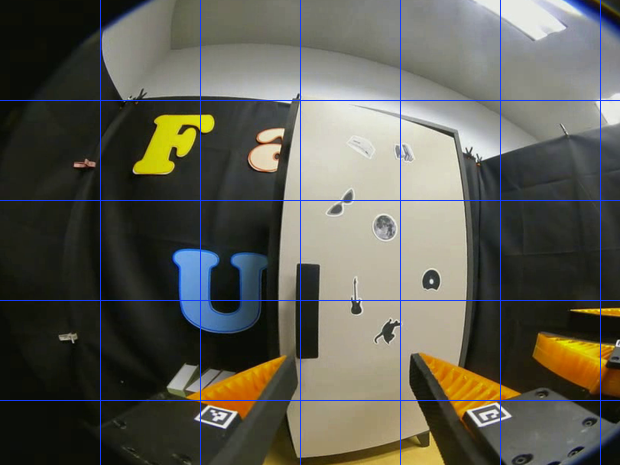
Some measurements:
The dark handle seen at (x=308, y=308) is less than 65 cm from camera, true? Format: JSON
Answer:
{"result": true}
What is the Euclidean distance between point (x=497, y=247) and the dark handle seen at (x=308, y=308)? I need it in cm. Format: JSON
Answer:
{"result_cm": 108.0}
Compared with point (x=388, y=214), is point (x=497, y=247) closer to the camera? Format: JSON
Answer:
{"result": false}
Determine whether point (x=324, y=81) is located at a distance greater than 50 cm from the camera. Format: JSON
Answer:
{"result": true}
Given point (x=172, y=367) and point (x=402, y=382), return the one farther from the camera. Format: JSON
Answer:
{"result": "point (x=172, y=367)"}
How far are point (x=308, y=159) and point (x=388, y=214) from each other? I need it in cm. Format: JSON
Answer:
{"result_cm": 18.1}
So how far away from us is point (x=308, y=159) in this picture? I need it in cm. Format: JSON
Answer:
{"result_cm": 42.1}
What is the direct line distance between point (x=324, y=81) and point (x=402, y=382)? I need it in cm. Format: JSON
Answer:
{"result_cm": 136.4}
